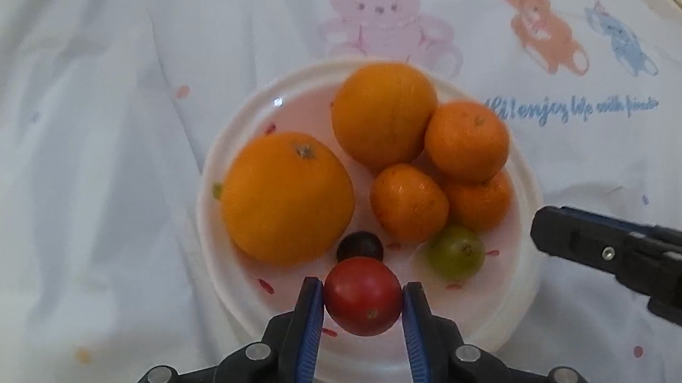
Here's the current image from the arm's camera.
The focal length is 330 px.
Width of the green grape at (x=454, y=250) greater than 5.1 centimeters? Return JSON.
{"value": false}

Can you tell how far the pink bunny at (x=376, y=8) is from the camera? Use centimeters. Return JSON.
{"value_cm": 23.8}

how far is it the green grape at (x=454, y=250) to the pink bunny at (x=376, y=8)
Use centimeters. Return JSON.
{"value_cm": 20.4}

So which is further, the dark grape at (x=360, y=245) or the red tomato at (x=362, y=303)? Return JSON.
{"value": "dark grape"}

Compute the depth of the green grape at (x=454, y=250) in camera coordinates. Use centimeters. Return JSON.
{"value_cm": 16.4}

